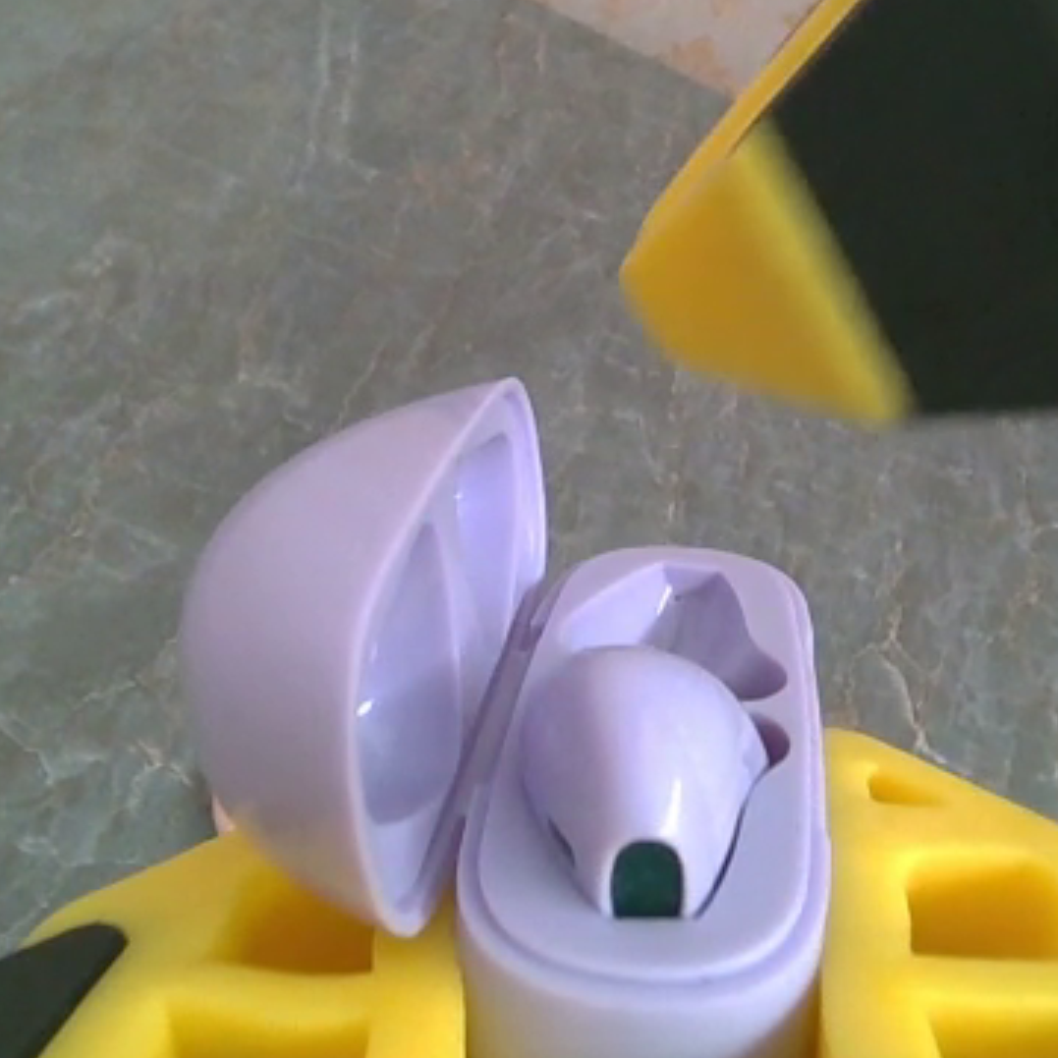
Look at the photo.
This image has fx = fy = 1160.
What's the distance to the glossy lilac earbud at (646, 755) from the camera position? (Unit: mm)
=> 59 mm
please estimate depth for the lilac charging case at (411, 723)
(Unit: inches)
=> 3 in
